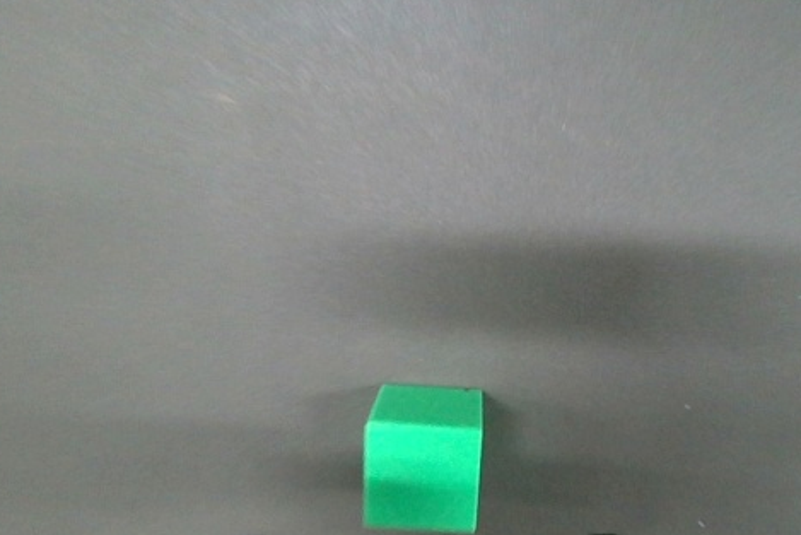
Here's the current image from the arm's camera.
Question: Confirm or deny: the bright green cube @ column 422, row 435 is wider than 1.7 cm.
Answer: Yes

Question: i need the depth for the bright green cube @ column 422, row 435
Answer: Roughly 7.4 in.

